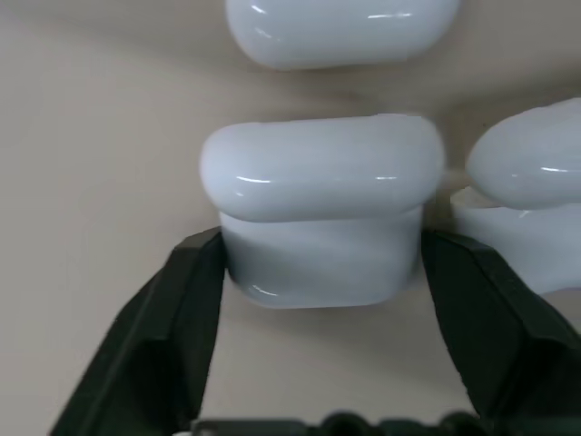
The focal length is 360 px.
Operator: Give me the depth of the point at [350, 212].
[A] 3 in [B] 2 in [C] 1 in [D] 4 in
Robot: [A] 3 in
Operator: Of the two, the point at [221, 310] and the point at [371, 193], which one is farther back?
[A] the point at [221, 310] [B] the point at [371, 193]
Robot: [A] the point at [221, 310]
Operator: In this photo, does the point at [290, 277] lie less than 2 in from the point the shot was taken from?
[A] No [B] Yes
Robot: [A] No
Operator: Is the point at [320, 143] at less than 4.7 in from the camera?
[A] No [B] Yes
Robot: [B] Yes
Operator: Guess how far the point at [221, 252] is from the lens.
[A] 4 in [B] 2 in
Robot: [A] 4 in
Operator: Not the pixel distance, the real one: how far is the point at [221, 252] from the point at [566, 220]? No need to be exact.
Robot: 3 in
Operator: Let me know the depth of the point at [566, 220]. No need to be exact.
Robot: 3 in
